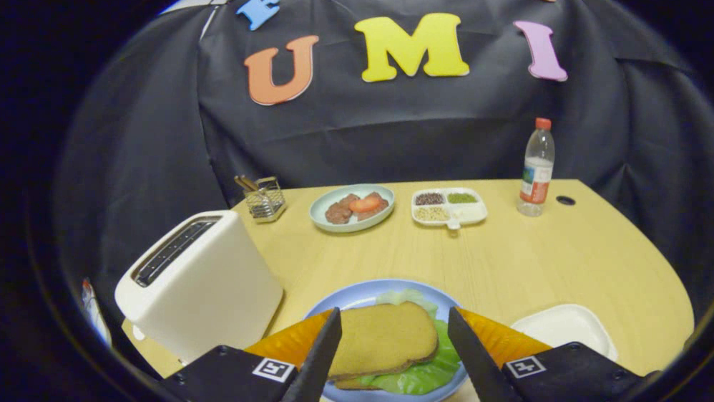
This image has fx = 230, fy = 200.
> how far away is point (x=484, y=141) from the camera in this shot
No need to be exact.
664 mm.
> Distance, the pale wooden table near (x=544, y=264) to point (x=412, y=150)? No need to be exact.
585 mm.
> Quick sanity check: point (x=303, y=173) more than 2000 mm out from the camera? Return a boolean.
False
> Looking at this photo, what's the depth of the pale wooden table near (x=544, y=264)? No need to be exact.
256 mm.
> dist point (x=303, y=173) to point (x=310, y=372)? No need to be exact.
829 mm.
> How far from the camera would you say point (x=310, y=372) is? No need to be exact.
71 mm.
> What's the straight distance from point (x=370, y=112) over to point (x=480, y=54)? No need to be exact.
455 mm.
